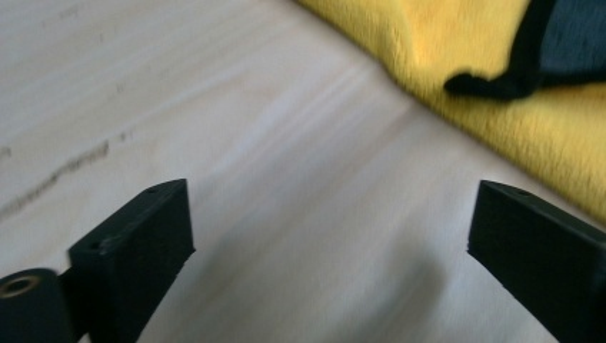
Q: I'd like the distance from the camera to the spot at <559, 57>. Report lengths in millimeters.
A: Approx. 128 mm
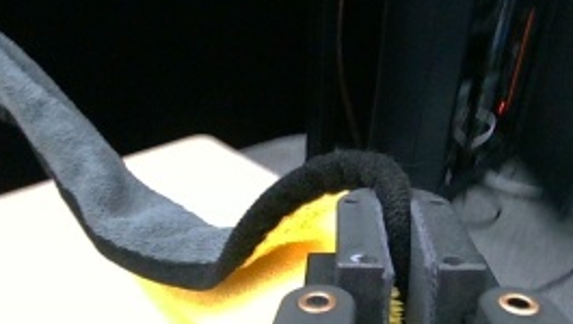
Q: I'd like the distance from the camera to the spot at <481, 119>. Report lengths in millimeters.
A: Approx. 1790 mm
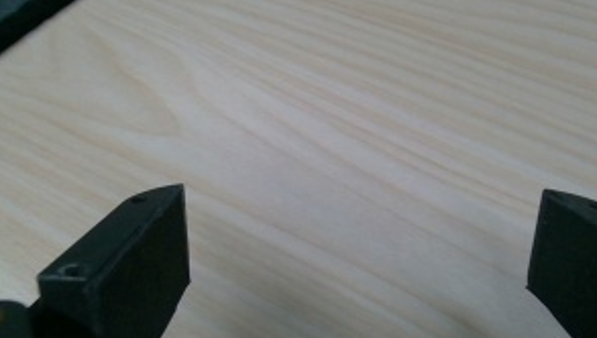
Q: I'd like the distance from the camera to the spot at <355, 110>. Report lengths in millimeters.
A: Approx. 153 mm
